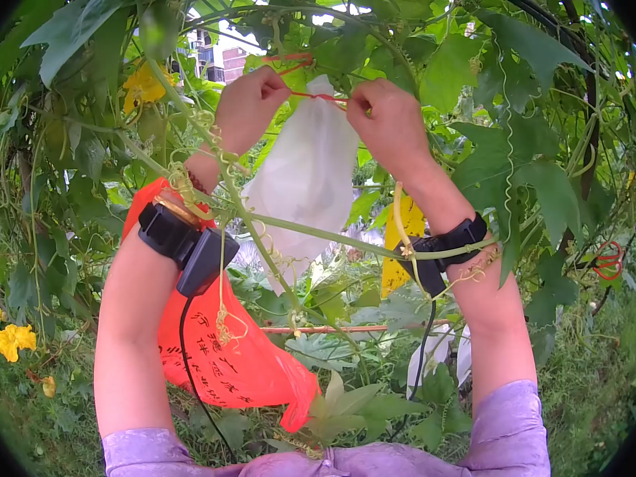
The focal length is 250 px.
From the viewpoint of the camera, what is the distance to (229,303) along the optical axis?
0.848 ft

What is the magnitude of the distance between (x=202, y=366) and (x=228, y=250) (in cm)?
25.4

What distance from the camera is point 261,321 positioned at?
0.66 metres

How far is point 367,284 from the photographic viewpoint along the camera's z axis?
0.46 m

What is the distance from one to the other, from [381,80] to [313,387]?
374 mm

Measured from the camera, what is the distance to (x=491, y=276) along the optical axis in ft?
0.63

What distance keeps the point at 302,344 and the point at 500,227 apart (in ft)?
2.98

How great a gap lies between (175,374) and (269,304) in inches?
15.72

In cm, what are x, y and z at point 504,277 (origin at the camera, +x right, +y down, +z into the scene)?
(17.5, 3.7, 17.9)

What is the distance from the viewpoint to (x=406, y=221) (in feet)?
1.06

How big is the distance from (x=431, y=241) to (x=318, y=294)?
0.42 meters

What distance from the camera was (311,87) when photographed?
236 millimetres

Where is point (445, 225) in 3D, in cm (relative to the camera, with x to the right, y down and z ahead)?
(12.3, -1.2, 21.4)

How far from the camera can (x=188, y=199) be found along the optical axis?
144 millimetres

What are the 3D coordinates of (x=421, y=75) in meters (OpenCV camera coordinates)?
(0.154, -0.237, 0.277)

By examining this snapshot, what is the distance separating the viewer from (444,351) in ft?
1.84

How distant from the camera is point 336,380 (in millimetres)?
331
